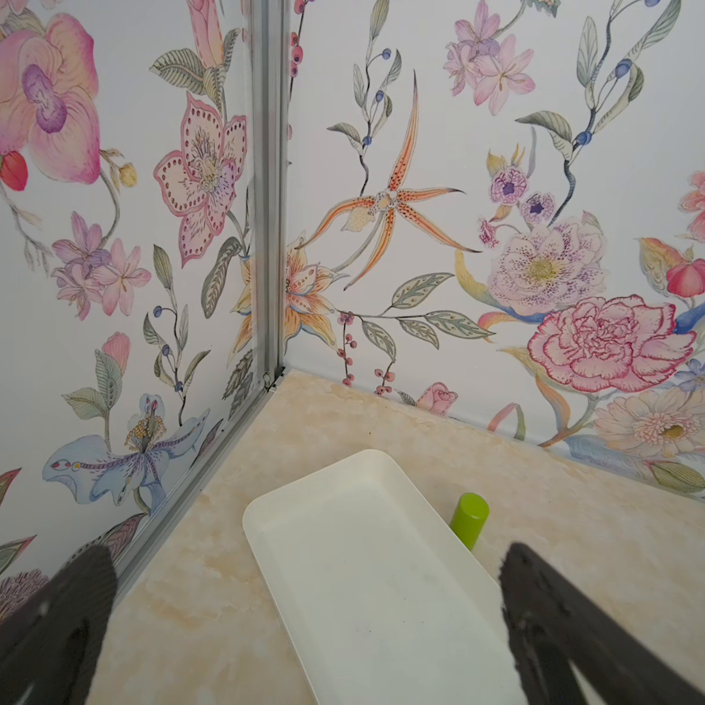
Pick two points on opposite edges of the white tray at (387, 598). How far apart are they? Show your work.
Real size: about 18.5 cm
Edges: (292, 642), (478, 562)
Size in the image = sqrt((478 - 292)^2 + (642 - 562)^2) = 202 px
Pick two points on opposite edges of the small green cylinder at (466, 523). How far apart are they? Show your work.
Real size: about 4.7 cm
Edges: (460, 539), (478, 495)
Size in the image = sqrt((478 - 460)^2 + (539 - 495)^2) = 48 px
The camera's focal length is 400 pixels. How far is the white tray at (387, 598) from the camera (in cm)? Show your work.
Distance from the camera = focal length * real size / size in the image = 400 * 18.5 / 202 = 36.6 cm
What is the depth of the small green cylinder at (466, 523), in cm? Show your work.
Distance from the camera = focal length * real size / size in the image = 400 * 4.7 / 48 = 39.2 cm
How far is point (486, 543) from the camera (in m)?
0.435
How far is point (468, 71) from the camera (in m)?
0.411
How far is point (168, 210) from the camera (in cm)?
39.0
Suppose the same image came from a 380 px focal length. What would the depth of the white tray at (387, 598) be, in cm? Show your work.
Distance from the camera = focal length * real size / size in the image = 380 * 18.5 / 202 = 34.8 cm
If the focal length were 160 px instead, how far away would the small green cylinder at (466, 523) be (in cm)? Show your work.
Distance from the camera = focal length * real size / size in the image = 160 * 4.7 / 48 = 15.7 cm
